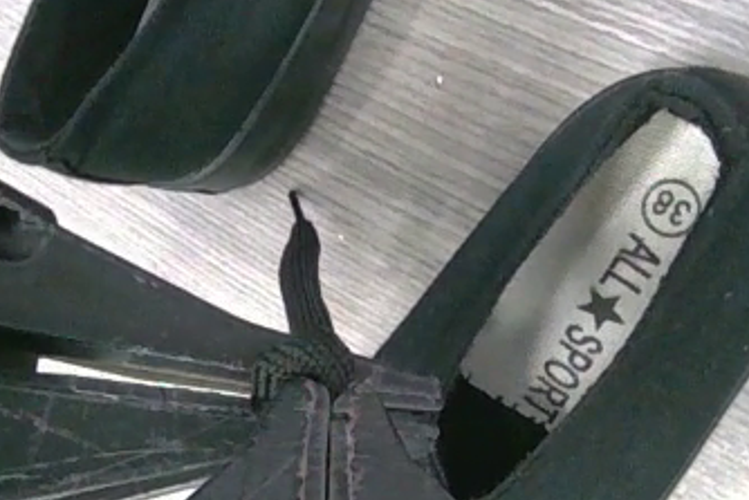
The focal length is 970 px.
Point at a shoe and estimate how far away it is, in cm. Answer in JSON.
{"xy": [599, 319], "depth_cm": 22.8}
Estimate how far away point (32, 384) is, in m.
0.135
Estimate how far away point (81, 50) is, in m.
0.250
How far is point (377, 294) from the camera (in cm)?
27.8
